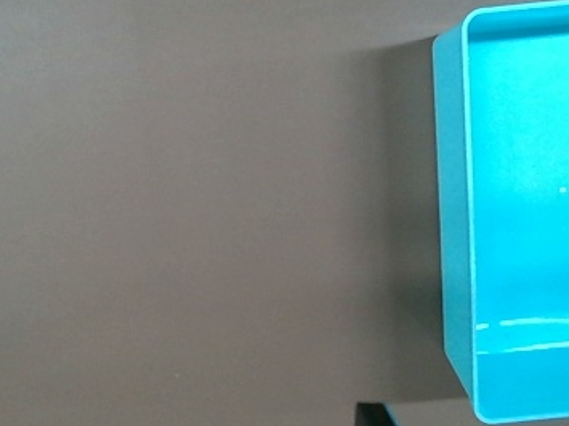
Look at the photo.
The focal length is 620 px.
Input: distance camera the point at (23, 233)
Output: I'd say 556 millimetres.
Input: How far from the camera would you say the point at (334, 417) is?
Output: Depth: 616 millimetres.
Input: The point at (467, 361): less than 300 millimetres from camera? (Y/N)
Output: N
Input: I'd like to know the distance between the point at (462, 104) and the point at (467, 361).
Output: Just about 204 millimetres.
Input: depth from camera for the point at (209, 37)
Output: 537 millimetres or so.
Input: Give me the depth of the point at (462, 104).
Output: That's 481 millimetres.
